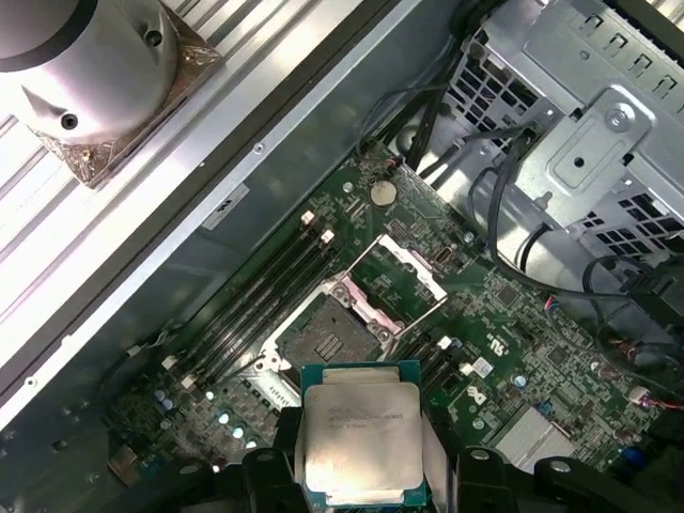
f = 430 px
What's the 3D distance the surface at 78,253 to the surface at 235,237? Reply in plain English.
A straight line from the surface at 78,253 to the surface at 235,237 would be 178 millimetres long.

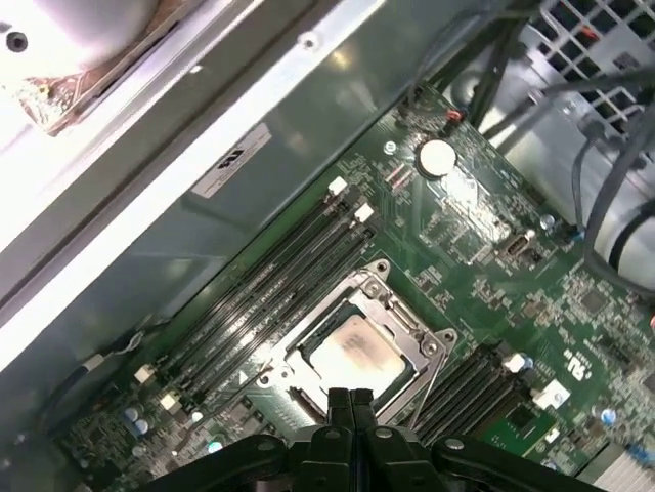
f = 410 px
What's the 3D distance the surface at 31,232 to the surface at 512,159? Reply in plain English.
A straight line from the surface at 31,232 to the surface at 512,159 would be 247 millimetres long.

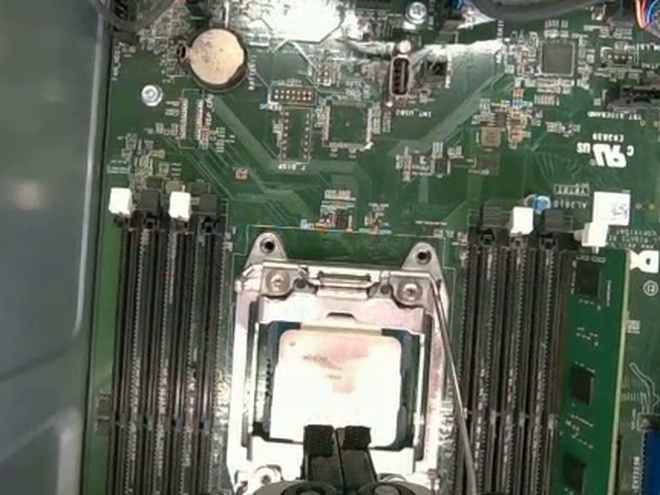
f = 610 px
What's the 3D distance the surface at 516,446 to the surface at 374,91? Reply in plain English.
A straight line from the surface at 516,446 to the surface at 374,91 would be 136 millimetres long.

